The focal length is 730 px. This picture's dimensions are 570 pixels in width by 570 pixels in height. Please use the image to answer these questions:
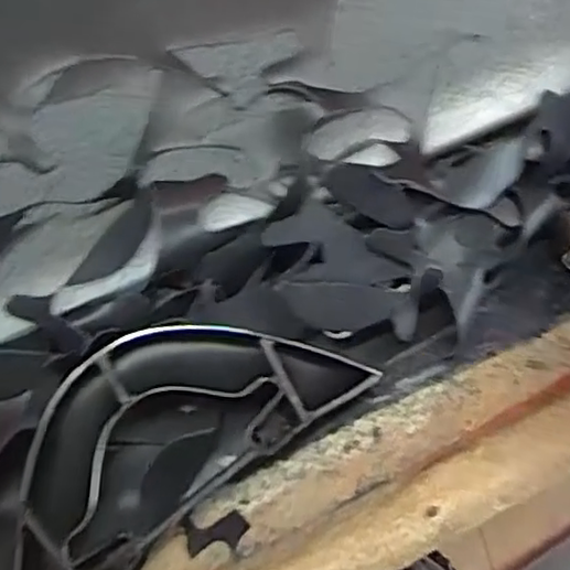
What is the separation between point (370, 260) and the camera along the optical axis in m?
0.488

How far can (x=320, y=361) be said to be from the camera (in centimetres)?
48.0

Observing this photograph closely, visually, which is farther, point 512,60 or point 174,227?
point 512,60

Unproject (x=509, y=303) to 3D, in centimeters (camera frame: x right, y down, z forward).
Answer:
(16.0, 1.3, 52.0)

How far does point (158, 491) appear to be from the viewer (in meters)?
0.480

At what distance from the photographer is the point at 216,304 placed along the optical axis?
1.605ft

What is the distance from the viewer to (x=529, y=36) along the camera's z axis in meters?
0.518

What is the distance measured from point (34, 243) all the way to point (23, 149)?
0.211 ft

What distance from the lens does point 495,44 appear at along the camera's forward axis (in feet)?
1.692

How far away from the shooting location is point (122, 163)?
49.2 centimetres

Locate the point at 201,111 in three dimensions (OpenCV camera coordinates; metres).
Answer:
(-0.058, -0.120, 0.495)

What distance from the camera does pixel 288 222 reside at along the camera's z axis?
18.60 inches

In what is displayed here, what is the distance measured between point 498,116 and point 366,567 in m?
0.310

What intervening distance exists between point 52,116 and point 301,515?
0.311 meters

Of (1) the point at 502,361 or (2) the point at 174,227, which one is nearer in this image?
(2) the point at 174,227

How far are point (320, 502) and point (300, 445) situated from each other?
0.038 metres

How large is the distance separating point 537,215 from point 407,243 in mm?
91

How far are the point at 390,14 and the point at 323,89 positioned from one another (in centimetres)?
7.8

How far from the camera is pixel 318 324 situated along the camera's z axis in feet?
1.595

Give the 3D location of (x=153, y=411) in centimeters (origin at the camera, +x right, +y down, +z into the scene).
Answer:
(-8.9, 8.5, 50.6)
